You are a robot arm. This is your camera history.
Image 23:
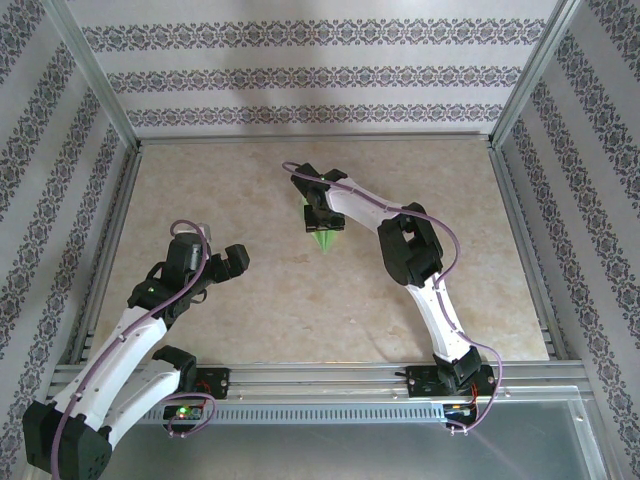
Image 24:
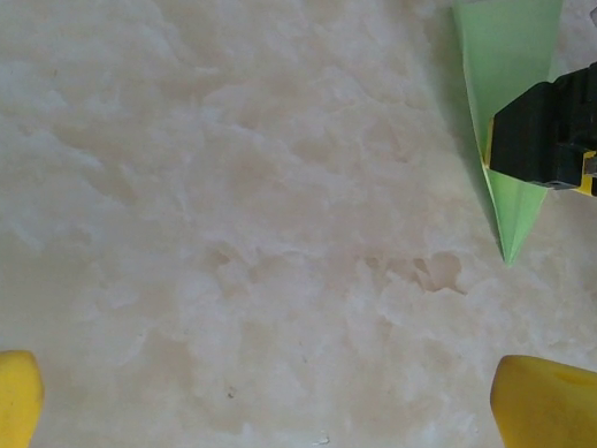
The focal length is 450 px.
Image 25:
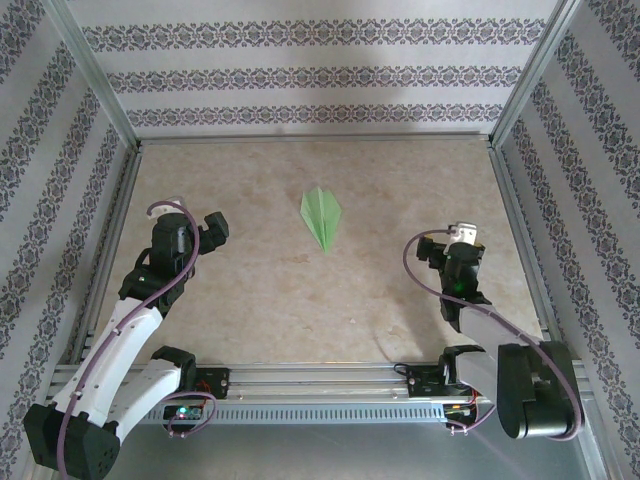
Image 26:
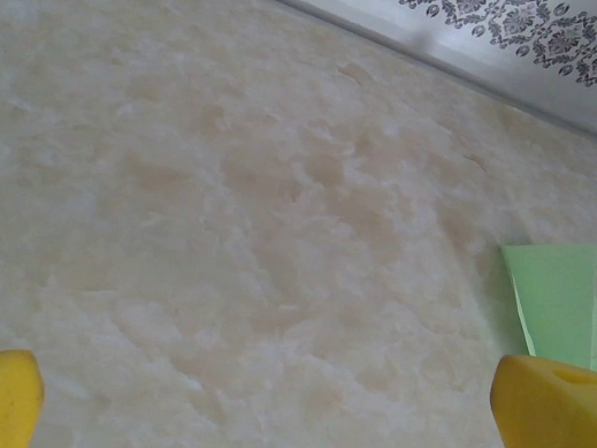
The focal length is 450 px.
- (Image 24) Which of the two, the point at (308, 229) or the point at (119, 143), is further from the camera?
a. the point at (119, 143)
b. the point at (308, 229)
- b. the point at (308, 229)
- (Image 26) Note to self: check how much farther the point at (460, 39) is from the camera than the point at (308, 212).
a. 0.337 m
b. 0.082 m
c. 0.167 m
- c. 0.167 m
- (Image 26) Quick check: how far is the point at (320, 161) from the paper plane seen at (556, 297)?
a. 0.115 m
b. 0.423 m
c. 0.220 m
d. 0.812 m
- c. 0.220 m
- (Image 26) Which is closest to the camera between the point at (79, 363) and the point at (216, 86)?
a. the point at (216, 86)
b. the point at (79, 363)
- b. the point at (79, 363)
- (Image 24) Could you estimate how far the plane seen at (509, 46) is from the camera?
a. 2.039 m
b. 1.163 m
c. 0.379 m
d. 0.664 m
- c. 0.379 m
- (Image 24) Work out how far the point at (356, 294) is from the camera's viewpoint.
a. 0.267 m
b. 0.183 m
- a. 0.267 m
